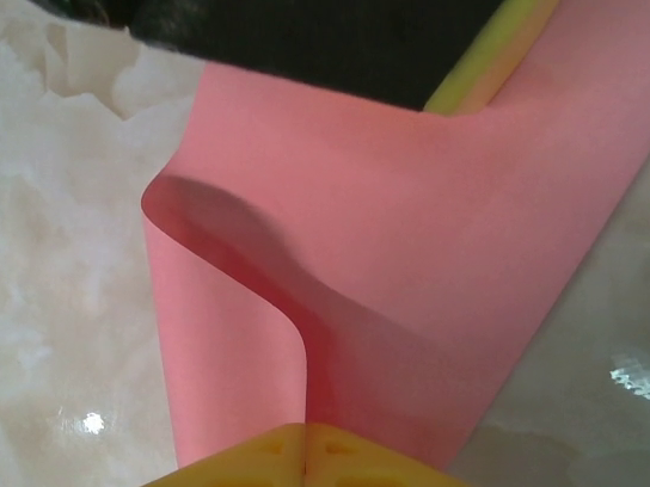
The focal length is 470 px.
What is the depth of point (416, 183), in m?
0.100
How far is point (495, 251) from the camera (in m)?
0.093
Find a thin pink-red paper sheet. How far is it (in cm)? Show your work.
Pixel: (360, 258)
Endpoints: (146, 222), (603, 222)
Apparent size = 603 - 146 = 457 px
True size: about 10.5 cm
Depth = focal length * true size / apparent size = 470 * 10.5 / 457 = 10.8 cm
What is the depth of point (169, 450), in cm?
12.4
